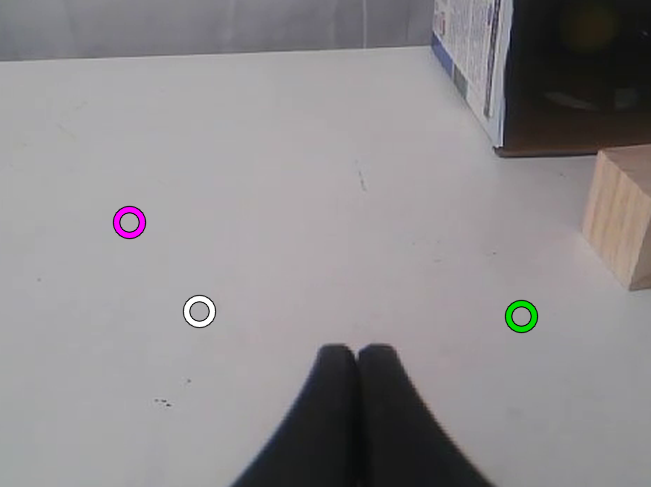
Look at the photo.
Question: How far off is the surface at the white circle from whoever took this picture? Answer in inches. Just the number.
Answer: 14.3

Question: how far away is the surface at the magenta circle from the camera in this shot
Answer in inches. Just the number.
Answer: 17.0

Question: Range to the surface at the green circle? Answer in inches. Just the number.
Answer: 14.2

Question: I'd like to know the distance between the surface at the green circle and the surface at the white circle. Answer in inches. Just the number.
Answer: 6.7

